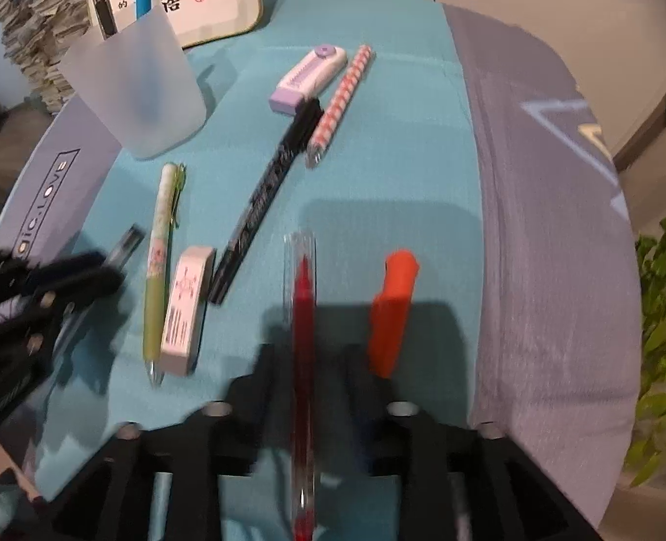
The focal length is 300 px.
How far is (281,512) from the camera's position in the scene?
0.10 m

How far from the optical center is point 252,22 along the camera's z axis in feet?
0.68

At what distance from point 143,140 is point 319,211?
125mm

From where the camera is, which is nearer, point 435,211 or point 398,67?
point 435,211

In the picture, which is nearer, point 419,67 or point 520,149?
point 520,149

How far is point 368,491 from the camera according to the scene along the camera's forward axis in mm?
104

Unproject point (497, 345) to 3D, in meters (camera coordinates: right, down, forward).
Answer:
(0.079, 0.035, 0.125)

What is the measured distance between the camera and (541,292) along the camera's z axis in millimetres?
133

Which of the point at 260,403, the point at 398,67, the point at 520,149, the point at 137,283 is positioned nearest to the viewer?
the point at 260,403

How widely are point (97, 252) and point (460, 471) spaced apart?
0.19 m

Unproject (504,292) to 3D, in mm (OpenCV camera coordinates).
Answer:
(86, 11, 133)

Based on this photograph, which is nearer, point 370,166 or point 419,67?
point 370,166

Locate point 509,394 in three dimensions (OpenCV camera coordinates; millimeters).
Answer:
(85, 58, 116)

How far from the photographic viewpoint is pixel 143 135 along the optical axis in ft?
0.48

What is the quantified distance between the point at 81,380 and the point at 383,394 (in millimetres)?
163

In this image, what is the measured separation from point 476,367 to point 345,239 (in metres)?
0.09

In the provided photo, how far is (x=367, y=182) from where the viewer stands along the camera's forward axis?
15.5cm

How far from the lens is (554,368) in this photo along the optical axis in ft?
0.39

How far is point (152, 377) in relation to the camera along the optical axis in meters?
0.12

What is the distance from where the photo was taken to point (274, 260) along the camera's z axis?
141mm

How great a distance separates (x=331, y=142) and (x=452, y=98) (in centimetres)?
10.0

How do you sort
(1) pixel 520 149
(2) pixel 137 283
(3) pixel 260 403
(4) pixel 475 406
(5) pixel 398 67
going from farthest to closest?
(5) pixel 398 67, (1) pixel 520 149, (2) pixel 137 283, (4) pixel 475 406, (3) pixel 260 403

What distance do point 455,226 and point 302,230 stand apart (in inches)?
3.09
